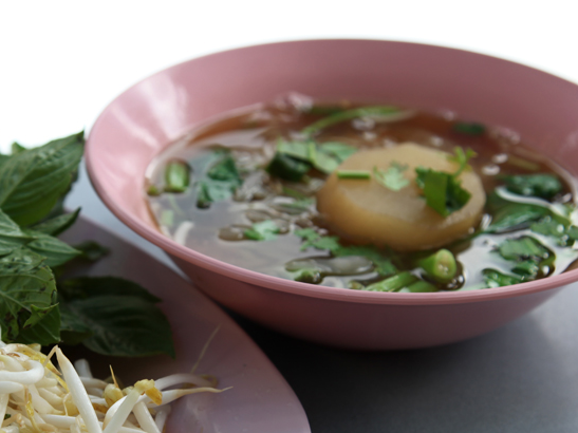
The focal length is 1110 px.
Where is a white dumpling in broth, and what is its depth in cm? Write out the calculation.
Pixel: (396, 206)
Edges: (318, 195), (483, 206)
Apparent span = sqrt((483 - 318)**2 + (206 - 195)**2) = 165 px
Actual span ~ 5.2 cm
Distance from the camera = focal length * actual span / apparent span = 1110 * 5.2 / 165 = 35.0 cm
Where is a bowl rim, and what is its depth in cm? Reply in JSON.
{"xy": [362, 296], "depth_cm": 29.6}
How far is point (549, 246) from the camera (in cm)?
34.7
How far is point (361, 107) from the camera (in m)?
0.421
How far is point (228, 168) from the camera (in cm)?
38.5
